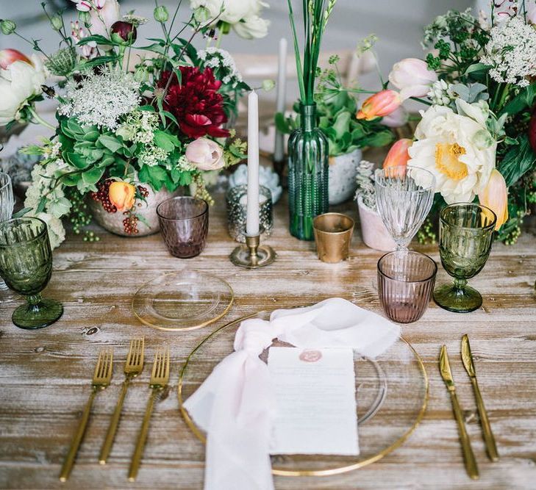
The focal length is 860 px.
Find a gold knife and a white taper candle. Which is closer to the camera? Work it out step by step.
Gold knife: pixel (458, 416), depth ~ 106.3 cm
White taper candle: pixel (253, 165), depth ~ 129.3 cm
Compare the depths: 106.3 < 129.3
Closer: gold knife
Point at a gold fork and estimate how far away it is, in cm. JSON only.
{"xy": [155, 388], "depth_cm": 112.1}
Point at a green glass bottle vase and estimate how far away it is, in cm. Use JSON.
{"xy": [307, 174], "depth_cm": 139.8}
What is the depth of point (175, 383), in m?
1.127
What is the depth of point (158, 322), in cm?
124.1
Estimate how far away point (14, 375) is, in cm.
115.5
